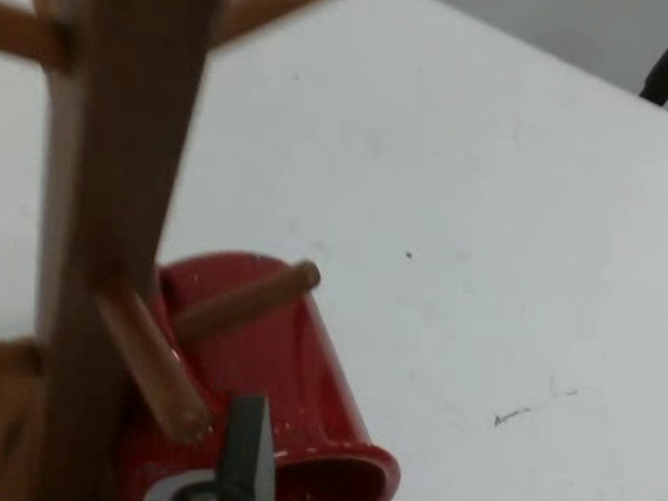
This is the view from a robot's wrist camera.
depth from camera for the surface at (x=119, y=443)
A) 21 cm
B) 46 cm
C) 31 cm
C)
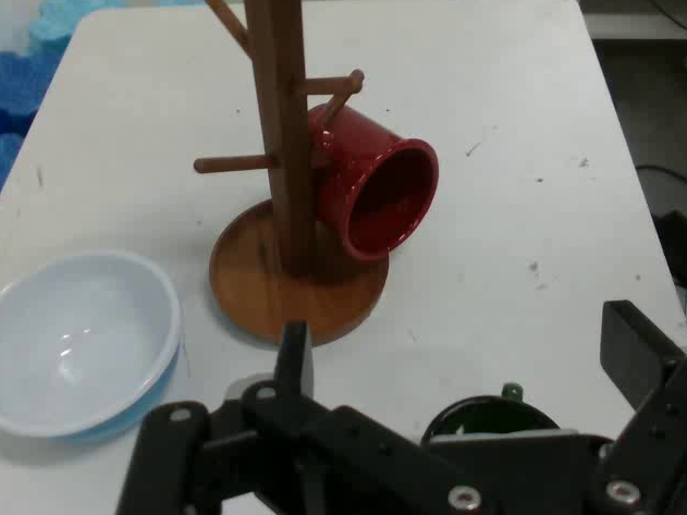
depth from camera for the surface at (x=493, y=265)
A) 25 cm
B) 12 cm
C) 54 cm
C)
